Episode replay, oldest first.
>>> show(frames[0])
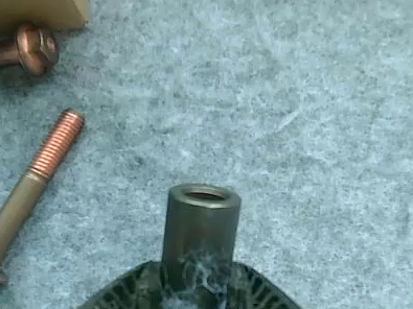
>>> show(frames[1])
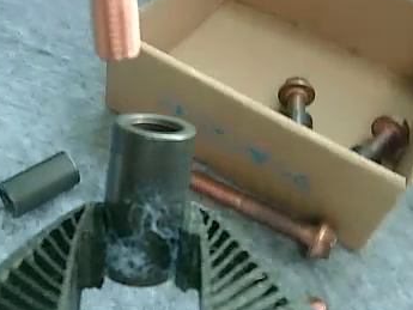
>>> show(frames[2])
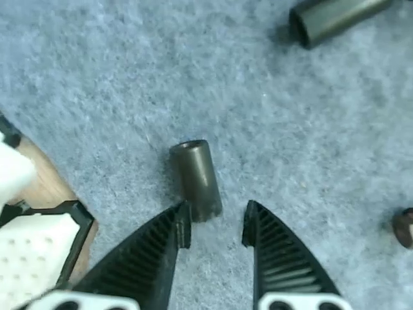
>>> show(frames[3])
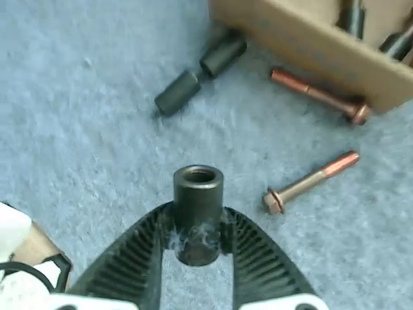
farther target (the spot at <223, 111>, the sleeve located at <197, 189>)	the spot at <223, 111>
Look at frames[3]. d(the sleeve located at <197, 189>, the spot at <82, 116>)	16.8 cm
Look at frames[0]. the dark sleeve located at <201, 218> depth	10.7 cm
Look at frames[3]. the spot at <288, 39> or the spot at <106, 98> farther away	the spot at <106, 98>
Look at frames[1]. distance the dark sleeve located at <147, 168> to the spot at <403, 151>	21.9 cm
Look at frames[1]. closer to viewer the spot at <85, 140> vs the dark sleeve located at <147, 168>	the dark sleeve located at <147, 168>
